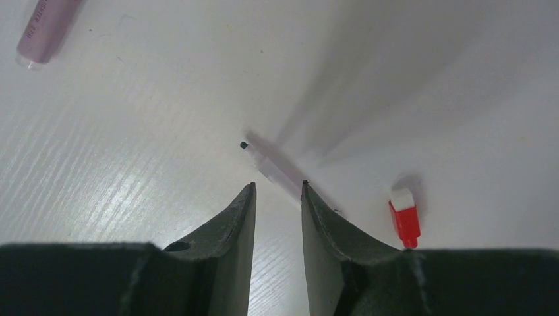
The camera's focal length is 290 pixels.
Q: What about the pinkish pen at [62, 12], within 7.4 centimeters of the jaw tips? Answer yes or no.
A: No.
